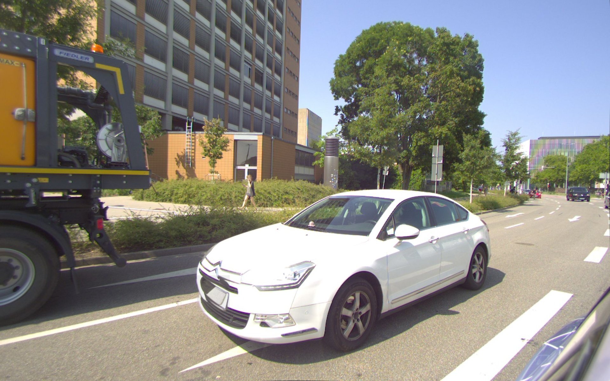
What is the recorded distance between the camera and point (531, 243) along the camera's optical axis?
8.60 m

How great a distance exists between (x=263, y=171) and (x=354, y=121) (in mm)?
13306

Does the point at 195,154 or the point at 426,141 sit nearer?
the point at 195,154

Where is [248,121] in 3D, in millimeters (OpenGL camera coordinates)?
(-7667, 9261, -46607)

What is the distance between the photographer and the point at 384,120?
13177mm

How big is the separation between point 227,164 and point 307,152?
10.8m

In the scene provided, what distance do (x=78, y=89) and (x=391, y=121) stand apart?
35.5 ft

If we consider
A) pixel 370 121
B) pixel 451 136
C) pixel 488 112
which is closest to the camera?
pixel 370 121

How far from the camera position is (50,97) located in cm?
517

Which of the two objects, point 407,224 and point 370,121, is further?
point 370,121

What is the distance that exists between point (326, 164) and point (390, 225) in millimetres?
16271

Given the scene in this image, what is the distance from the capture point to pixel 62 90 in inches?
201

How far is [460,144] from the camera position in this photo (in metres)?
30.7

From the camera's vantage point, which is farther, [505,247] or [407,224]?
[505,247]

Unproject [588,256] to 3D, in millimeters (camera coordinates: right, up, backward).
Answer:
(6451, -1495, -7084)

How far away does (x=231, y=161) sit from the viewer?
25855mm

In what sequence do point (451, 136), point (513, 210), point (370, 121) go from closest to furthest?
1. point (370, 121)
2. point (513, 210)
3. point (451, 136)

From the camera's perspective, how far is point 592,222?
572 inches

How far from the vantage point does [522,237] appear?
383 inches

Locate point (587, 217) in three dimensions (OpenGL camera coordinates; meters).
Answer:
(15.45, -1.60, -16.99)

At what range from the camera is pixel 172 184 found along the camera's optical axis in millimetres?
18938

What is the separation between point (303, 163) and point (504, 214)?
1926cm

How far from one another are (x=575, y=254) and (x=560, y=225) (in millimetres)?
7585
